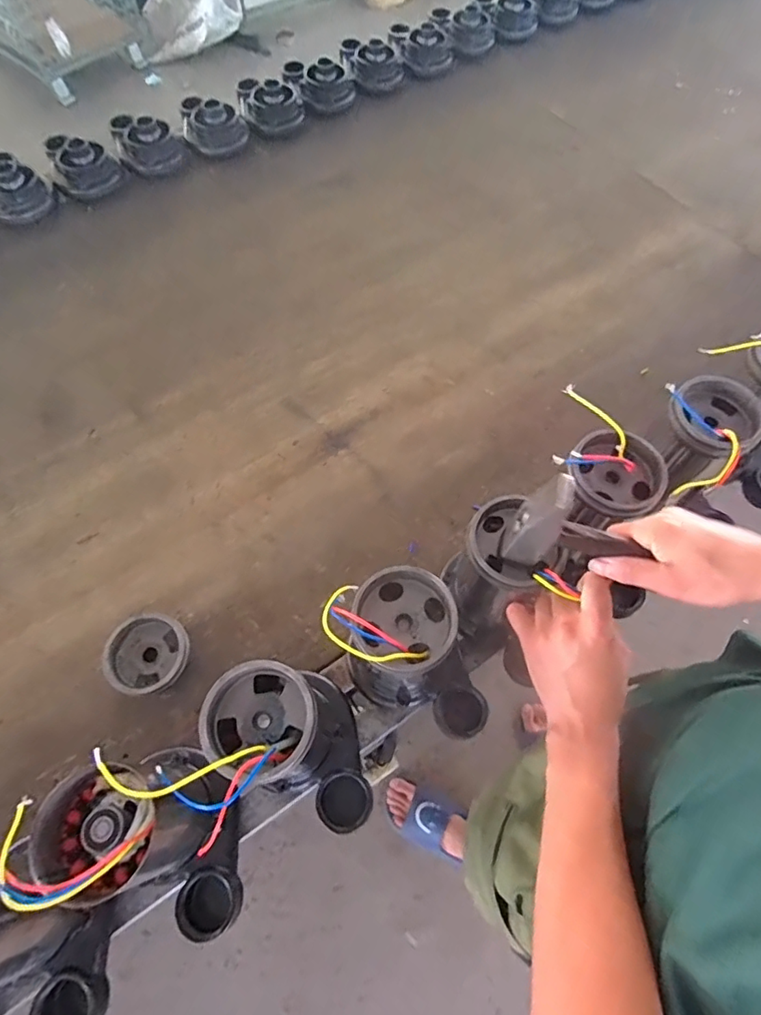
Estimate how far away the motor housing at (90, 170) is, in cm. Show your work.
Endpoints: (53, 170), (125, 170)
True span: about 13.4 cm
Span in pixels = 125 - 53 = 72 px
Focal length: about 520 px
Depth = focal length * true span / span in pixels = 520 * 13.4 / 72 = 96.8 cm
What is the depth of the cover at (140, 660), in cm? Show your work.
Endpoints: (102, 654), (190, 654)
True span: about 10.1 cm
Span in pixels = 190 - 102 = 88 px
Depth = focal length * true span / span in pixels = 520 * 10.1 / 88 = 59.7 cm
